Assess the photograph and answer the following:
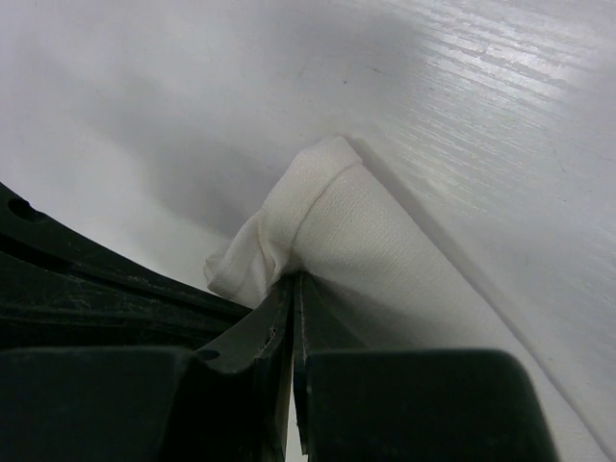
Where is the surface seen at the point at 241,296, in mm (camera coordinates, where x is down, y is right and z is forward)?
(24, -26, 146)

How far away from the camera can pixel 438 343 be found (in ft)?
0.39

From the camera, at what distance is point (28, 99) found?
0.25 m

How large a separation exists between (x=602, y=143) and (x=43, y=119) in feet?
0.97

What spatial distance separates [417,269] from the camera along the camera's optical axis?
4.60 inches

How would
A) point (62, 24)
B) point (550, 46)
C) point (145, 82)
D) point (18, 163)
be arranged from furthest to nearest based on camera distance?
point (18, 163)
point (62, 24)
point (145, 82)
point (550, 46)

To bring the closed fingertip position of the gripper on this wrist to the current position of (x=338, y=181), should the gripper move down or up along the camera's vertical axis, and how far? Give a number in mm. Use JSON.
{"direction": "up", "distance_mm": 36}

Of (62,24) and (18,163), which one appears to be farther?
(18,163)

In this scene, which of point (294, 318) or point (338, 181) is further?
point (338, 181)

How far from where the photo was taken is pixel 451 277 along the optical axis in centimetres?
11.5

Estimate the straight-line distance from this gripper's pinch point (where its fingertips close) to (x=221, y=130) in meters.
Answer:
0.07

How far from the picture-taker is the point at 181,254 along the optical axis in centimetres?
19.8

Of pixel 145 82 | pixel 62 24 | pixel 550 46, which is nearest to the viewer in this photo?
pixel 550 46

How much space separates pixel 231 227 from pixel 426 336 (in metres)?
0.10

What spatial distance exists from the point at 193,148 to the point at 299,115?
0.06 metres

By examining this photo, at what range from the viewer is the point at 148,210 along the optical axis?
20.5cm

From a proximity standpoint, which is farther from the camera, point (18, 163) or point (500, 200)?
point (18, 163)

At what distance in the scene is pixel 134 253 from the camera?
0.22 meters

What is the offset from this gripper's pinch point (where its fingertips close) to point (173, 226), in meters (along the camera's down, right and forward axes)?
(-0.023, -0.065, 0.046)

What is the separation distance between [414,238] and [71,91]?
0.22m

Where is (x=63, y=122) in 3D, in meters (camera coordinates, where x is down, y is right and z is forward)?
(-0.069, -0.154, 0.235)

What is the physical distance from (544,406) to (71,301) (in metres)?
0.13

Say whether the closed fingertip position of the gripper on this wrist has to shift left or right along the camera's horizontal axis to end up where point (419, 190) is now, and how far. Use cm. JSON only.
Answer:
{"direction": "right", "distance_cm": 3.9}

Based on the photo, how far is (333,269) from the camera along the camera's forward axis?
0.433 feet

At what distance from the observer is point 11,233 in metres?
0.10

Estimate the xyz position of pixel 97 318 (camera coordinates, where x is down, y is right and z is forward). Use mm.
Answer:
(22, -55, 98)

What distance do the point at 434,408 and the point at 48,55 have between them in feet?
0.92
